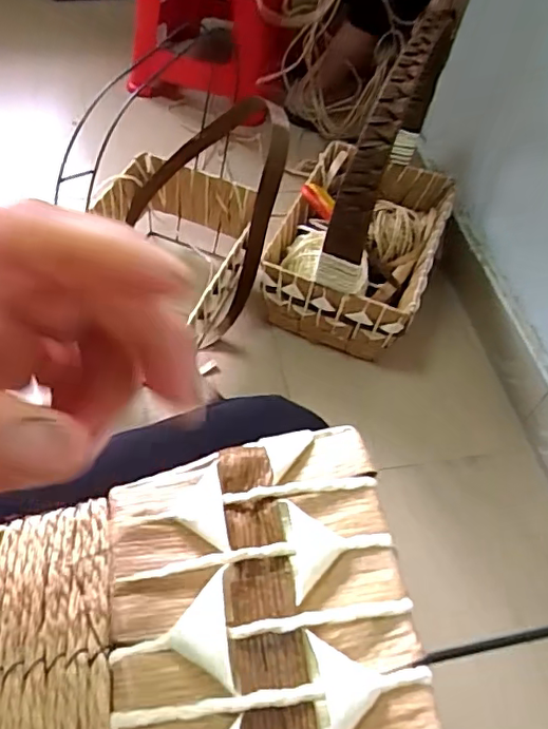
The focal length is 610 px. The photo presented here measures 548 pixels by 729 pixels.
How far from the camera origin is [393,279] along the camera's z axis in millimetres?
973

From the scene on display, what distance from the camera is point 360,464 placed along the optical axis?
241mm

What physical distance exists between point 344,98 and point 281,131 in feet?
2.033

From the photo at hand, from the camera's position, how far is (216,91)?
1.217 metres

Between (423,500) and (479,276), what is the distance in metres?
0.387

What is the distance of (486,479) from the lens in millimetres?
897

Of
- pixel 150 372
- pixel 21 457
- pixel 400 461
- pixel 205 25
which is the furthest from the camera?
pixel 205 25

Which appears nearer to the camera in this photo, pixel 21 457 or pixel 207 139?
pixel 21 457

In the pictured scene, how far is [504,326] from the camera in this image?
950 mm

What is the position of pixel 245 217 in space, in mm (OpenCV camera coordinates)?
(-46, -238, 982)

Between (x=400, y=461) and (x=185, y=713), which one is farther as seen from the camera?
(x=400, y=461)

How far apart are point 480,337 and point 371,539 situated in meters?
0.800

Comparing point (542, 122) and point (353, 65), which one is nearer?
point (542, 122)

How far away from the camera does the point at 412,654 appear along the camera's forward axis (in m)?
0.202

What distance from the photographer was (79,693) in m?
0.196

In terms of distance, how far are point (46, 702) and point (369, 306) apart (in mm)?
712

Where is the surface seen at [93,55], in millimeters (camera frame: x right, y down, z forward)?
(-466, -798, 1540)

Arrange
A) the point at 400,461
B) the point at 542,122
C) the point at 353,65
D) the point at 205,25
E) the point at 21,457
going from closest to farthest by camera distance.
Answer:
the point at 21,457 < the point at 400,461 < the point at 542,122 < the point at 353,65 < the point at 205,25

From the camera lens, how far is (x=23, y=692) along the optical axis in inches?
7.73

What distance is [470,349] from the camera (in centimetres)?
96.7

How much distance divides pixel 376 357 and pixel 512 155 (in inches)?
16.51

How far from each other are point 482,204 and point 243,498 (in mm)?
987

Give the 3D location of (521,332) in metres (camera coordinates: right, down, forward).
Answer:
(0.373, -0.048, 0.934)
